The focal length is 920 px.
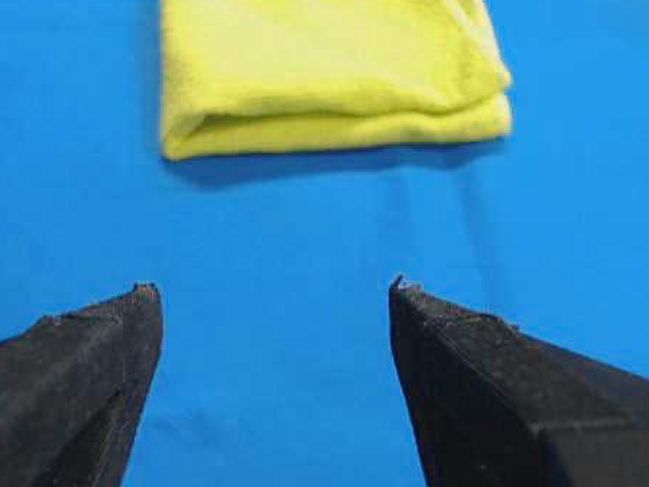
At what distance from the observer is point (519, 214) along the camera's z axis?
0.373 meters

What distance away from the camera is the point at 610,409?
0.100 m

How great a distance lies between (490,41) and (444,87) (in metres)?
0.032

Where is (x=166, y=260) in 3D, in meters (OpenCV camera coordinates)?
(-0.061, 0.007, 0.351)

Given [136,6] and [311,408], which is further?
[136,6]

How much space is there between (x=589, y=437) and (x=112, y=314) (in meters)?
0.075

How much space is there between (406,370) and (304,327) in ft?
0.587

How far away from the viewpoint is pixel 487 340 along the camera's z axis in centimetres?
12.7

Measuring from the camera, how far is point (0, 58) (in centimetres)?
41.8

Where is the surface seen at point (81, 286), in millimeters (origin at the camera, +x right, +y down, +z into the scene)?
(-91, 16, 341)

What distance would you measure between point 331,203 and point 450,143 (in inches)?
2.41

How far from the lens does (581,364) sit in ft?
0.383

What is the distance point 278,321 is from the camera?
1.107ft

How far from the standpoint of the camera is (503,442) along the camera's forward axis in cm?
10.9

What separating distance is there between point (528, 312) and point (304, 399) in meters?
0.091

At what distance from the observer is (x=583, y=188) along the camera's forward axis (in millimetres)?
383

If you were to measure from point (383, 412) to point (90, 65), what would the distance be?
213 millimetres

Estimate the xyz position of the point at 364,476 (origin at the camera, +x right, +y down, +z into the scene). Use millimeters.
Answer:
(13, 77, 304)

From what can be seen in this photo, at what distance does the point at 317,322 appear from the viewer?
1.108ft
